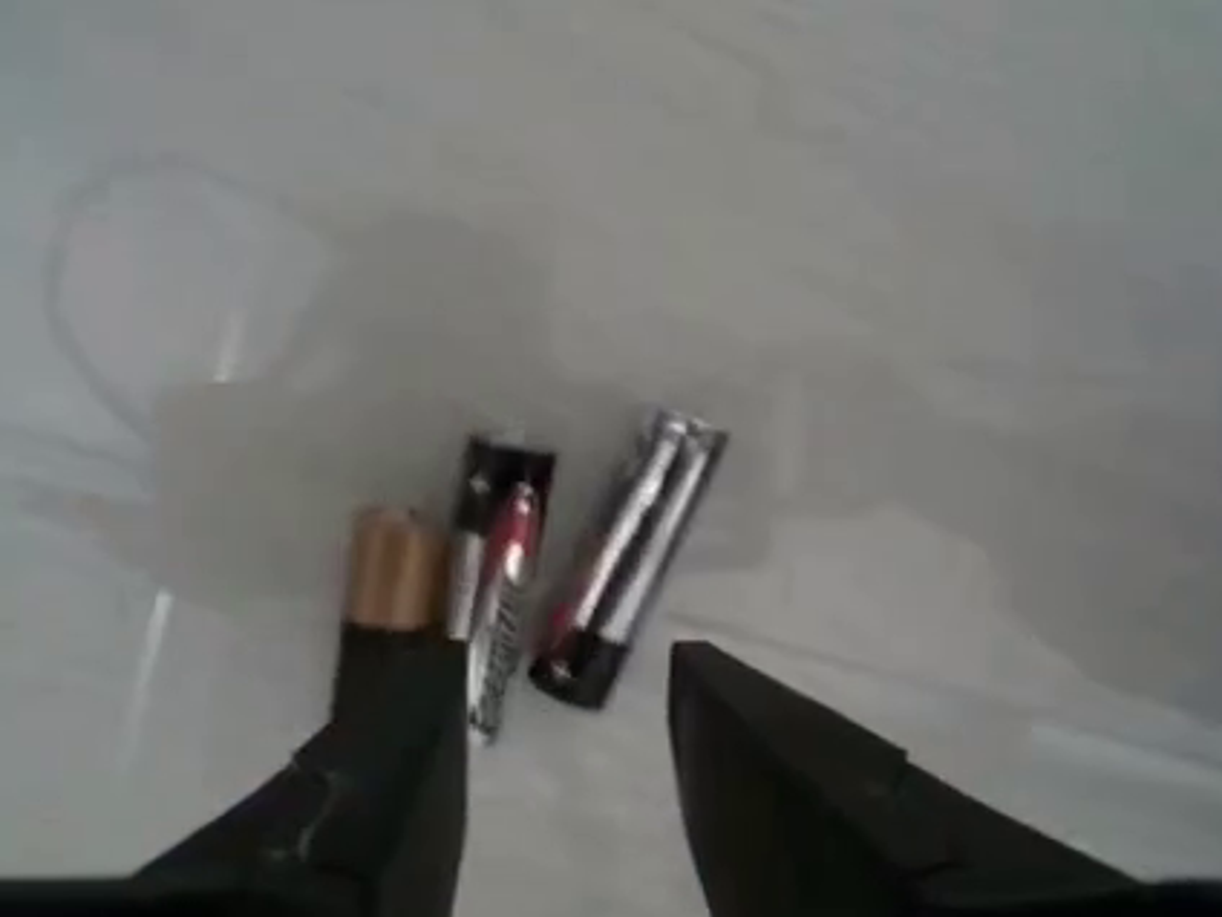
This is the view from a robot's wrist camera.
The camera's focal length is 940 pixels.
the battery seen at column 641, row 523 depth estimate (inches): 5.8
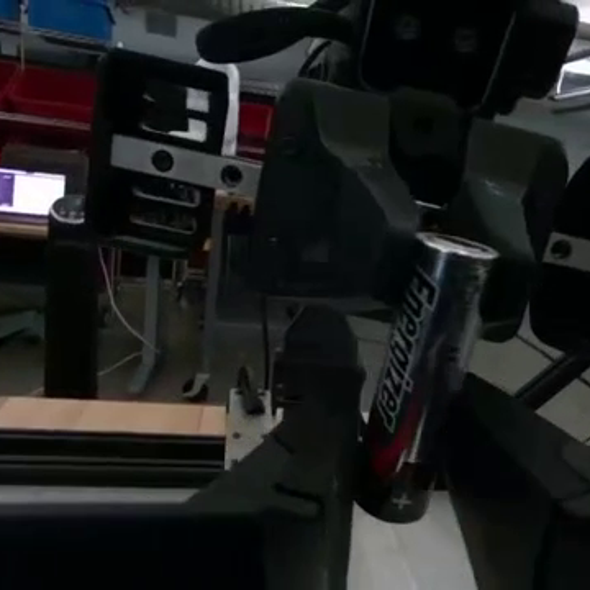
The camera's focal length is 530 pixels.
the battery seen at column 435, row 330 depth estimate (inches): 3.3
